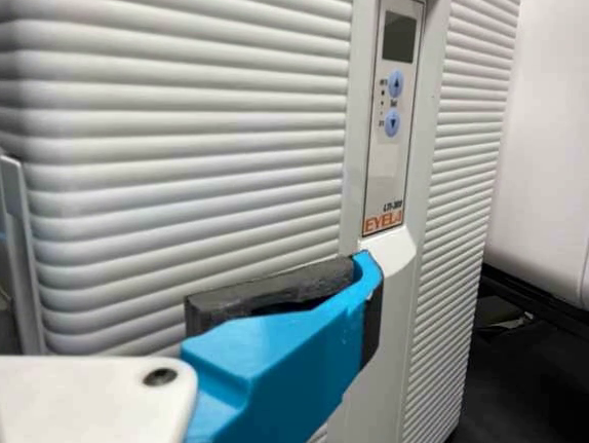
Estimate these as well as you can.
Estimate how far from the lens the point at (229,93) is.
The point at (229,93) lies at roughly 0.159 m from the camera.
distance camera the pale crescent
This image doesn't seem to have a pale crescent in it.
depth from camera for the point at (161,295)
From where the picture was taken, the point at (161,295) is about 0.159 m away.
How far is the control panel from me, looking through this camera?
The control panel sits 0.231 m from the camera.
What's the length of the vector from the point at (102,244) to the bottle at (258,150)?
I don't see any bottle in this image.
